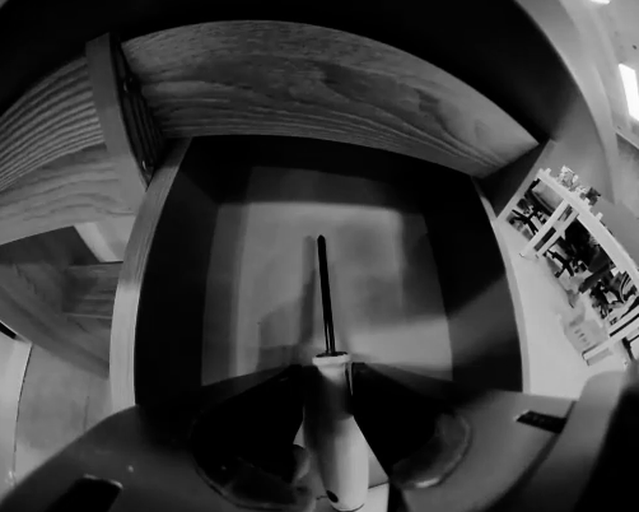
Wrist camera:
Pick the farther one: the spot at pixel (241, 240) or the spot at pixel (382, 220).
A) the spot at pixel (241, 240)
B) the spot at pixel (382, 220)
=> B
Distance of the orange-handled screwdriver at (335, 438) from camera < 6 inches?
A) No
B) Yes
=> B
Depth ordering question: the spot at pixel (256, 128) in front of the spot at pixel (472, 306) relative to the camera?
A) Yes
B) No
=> A
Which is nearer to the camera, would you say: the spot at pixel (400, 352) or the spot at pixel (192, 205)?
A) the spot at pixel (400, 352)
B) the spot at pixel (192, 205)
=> B
